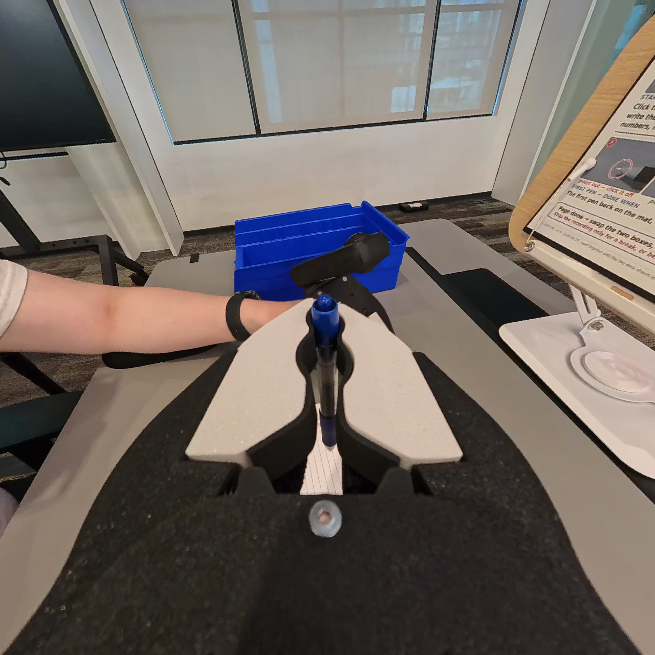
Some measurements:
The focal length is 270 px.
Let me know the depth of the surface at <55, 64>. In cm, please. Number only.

100.6

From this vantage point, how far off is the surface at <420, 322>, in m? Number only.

0.436

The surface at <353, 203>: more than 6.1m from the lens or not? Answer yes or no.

no

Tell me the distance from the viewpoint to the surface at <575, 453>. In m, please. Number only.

0.273

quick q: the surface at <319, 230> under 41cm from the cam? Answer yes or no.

no

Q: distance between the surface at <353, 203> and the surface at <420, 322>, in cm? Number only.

269.0

